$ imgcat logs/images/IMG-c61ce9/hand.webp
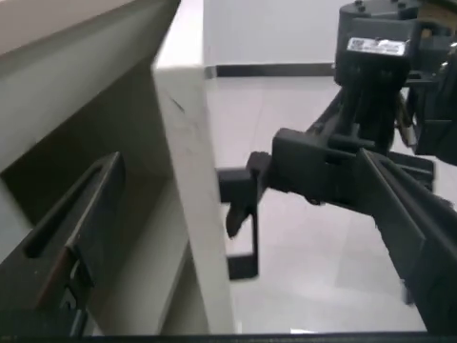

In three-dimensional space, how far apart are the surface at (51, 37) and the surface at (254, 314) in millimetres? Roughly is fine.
732
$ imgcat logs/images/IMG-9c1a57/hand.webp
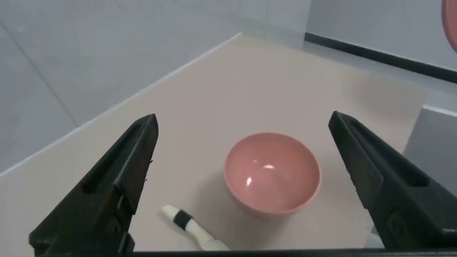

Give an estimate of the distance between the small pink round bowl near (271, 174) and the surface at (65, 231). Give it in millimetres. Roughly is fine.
395
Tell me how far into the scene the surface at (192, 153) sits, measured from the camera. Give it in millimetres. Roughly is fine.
496
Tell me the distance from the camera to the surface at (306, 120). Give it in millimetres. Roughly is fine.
557
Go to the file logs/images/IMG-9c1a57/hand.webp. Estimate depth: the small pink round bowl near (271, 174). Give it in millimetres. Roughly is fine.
434
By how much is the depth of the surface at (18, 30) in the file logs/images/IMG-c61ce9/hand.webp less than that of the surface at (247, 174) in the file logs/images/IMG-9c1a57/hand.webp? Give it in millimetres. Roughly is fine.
263
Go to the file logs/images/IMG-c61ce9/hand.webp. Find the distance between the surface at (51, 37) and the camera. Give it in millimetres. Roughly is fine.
197
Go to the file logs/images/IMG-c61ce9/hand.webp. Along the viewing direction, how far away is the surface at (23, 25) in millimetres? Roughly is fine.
168
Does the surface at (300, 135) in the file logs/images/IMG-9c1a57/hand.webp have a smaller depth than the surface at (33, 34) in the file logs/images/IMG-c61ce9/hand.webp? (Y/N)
N.
